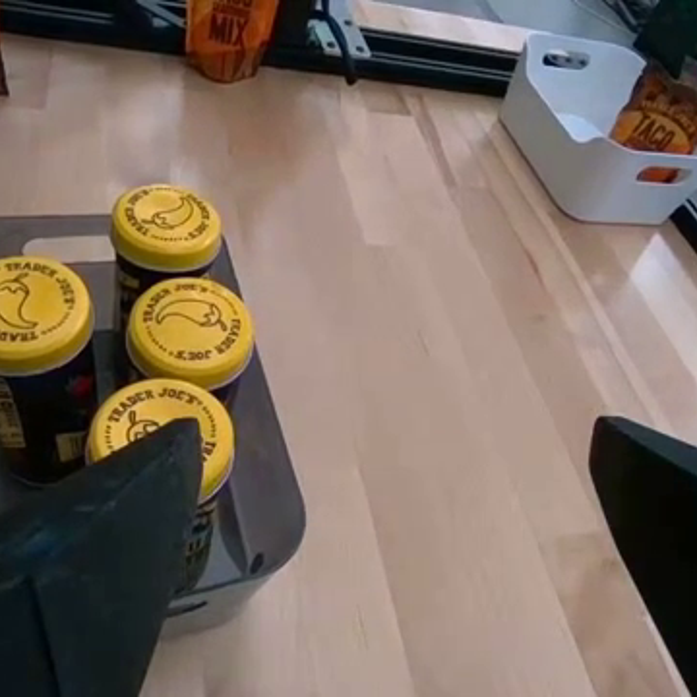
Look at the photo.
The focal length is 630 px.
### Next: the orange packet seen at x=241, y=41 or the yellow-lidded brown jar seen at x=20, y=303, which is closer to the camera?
It's the yellow-lidded brown jar.

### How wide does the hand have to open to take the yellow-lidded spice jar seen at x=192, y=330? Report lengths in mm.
Somewhere near 50 millimetres.

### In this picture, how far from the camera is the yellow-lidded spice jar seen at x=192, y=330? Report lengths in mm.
About 249 millimetres.

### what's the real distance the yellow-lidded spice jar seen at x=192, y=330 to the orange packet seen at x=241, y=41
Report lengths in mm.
approx 405 millimetres

